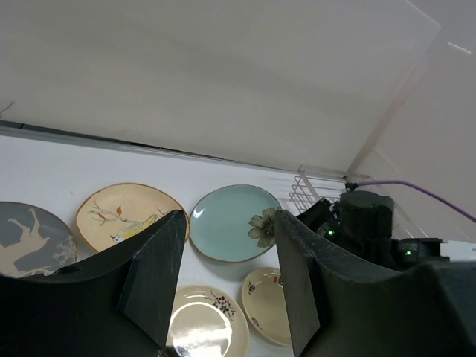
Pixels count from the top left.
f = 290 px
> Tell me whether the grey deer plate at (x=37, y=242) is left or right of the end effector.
left
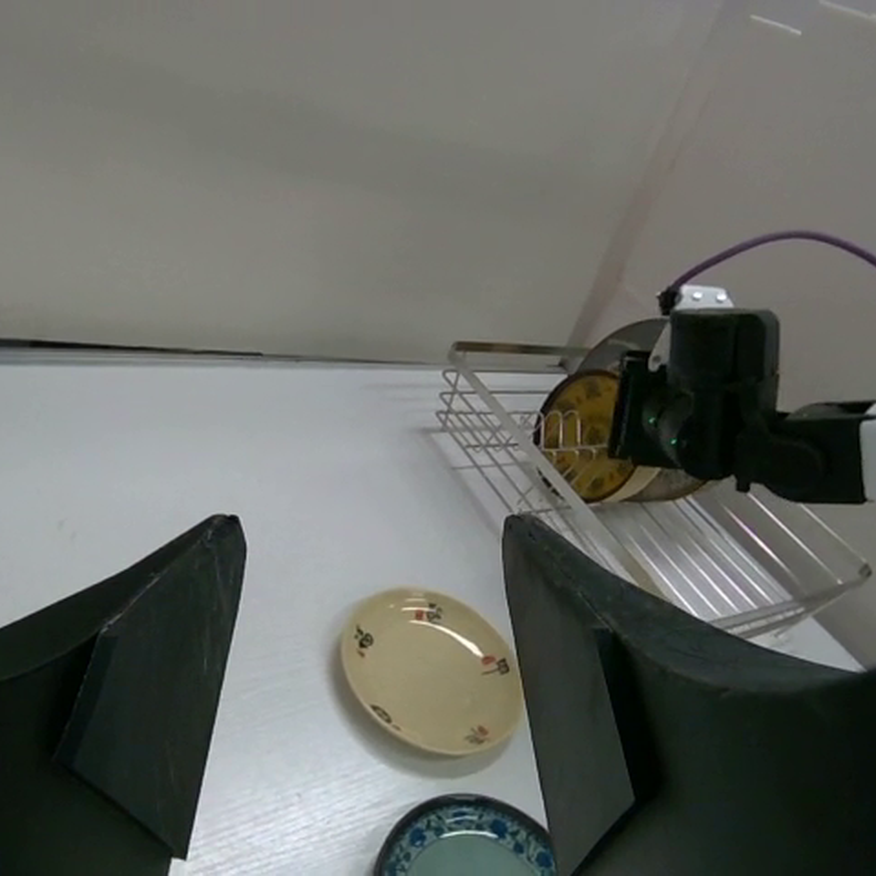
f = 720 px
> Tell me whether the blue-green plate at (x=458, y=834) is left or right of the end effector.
right
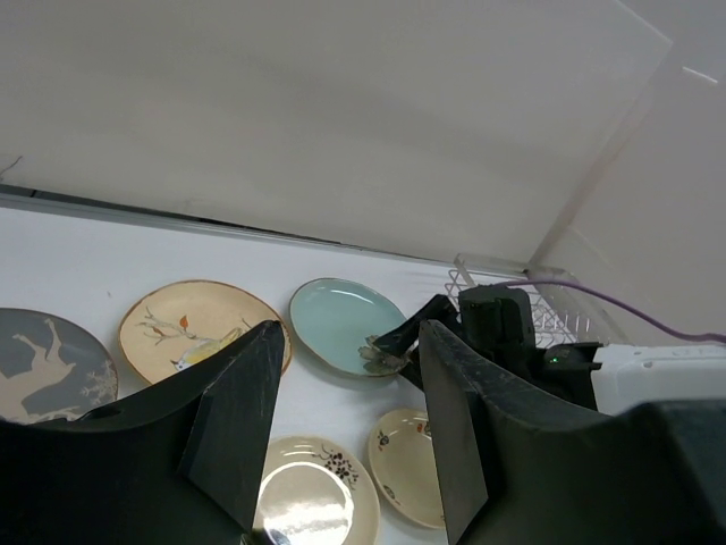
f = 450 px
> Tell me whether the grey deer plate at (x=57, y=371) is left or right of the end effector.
left
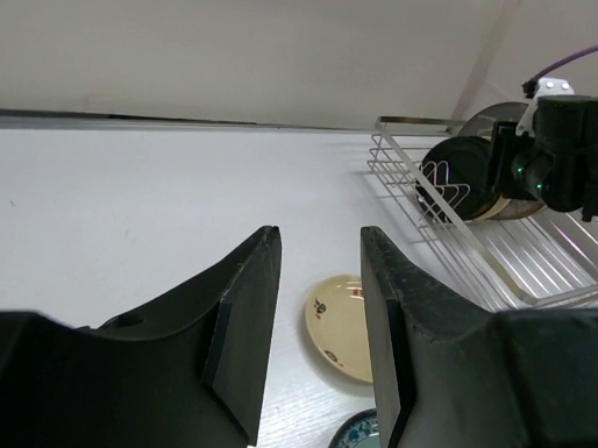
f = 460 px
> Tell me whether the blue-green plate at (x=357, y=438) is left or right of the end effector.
right
